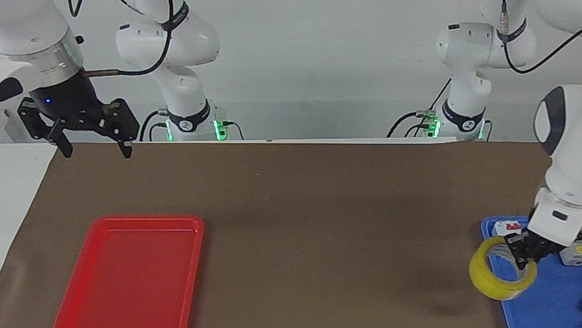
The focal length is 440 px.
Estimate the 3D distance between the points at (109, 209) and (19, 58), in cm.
64.2
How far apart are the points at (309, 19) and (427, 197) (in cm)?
88.3
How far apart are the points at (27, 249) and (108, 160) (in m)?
0.305
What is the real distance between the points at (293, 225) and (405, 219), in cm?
27.8
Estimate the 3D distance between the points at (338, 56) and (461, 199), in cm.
90.1
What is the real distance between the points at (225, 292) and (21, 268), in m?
0.463
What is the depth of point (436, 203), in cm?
113.0
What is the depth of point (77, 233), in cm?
105.1
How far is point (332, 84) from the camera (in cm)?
184.0
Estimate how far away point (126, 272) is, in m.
0.991
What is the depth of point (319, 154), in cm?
121.7
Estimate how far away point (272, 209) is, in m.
1.108
